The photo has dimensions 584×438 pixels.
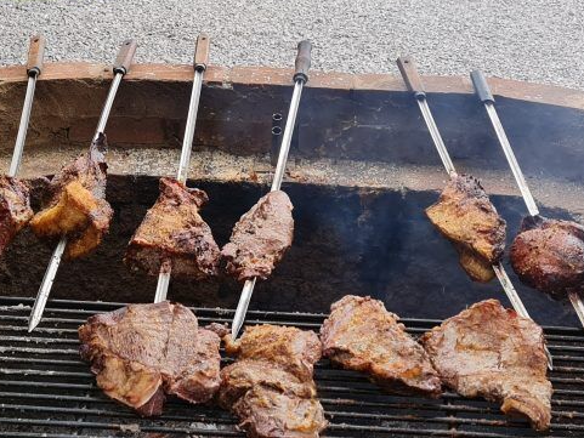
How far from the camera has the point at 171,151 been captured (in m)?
4.62

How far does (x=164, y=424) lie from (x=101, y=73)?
2.33m

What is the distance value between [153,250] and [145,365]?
2.20 feet

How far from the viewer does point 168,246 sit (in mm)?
3256

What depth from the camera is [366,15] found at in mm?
9256

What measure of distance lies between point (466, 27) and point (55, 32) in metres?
3.81

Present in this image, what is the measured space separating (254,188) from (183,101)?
0.59 meters

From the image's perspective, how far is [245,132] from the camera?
15.2ft

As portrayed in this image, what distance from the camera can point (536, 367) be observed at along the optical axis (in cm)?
278

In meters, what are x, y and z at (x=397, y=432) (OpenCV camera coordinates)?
(0.28, 0.58, 2.66)

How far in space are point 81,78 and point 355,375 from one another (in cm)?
230

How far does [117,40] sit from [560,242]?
5.26 meters

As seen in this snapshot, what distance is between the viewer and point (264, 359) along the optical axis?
276 cm

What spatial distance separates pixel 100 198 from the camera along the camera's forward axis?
3.49m

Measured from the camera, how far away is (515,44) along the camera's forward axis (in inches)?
331

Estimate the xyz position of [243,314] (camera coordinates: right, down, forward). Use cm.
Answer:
(-15, 30, 300)

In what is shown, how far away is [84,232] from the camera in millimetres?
3329

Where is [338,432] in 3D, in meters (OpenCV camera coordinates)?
(0.12, 0.58, 2.65)
